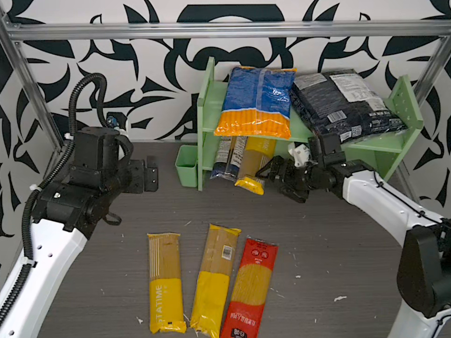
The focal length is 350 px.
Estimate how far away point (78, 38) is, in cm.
98.8
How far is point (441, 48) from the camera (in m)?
0.98
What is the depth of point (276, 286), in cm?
90.5
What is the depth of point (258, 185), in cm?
92.4
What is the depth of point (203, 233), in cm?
99.3
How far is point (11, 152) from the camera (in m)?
1.01
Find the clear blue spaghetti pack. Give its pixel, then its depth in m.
(230, 154), 0.986 m
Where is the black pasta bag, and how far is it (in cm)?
(342, 105), 84.9 cm
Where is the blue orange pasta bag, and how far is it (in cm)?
(257, 101), 85.7 cm
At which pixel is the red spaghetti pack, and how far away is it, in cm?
(243, 320), 82.1 cm
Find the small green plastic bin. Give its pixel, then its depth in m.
(186, 160), 1.111 m
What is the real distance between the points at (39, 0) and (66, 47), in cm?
13.5
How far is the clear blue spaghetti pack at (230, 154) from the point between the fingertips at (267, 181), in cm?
13.5
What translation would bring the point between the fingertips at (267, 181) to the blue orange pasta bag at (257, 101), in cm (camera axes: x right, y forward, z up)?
-3.6, -6.8, 19.4
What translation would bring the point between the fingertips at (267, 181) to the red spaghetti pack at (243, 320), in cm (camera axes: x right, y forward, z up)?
-7.3, -10.5, -32.2
